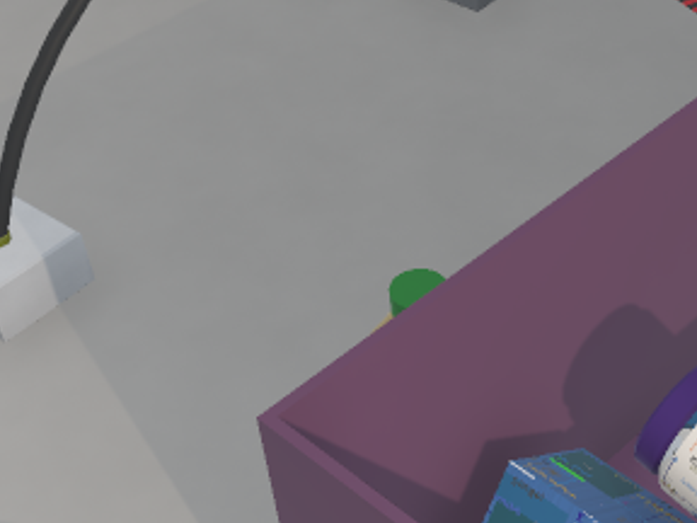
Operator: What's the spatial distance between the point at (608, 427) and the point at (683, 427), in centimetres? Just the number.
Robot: 15.6
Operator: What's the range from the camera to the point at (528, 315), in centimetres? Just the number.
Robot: 60.9
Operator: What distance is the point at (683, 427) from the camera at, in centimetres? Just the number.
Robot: 57.5
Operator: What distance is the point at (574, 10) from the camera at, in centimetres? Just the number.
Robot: 112.2
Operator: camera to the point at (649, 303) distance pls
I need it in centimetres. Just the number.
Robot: 69.5
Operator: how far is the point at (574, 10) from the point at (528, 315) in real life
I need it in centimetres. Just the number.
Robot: 57.5
